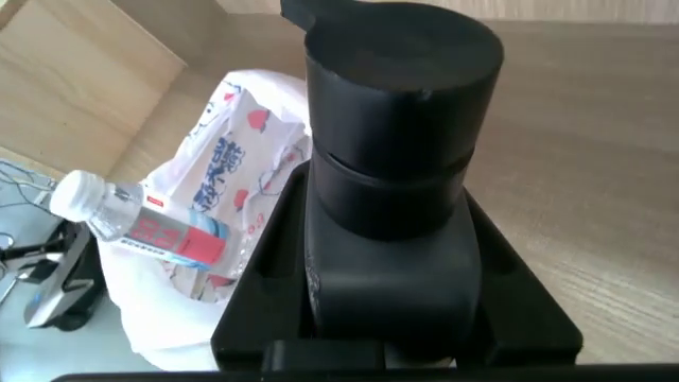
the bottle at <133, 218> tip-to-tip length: 17 centimeters
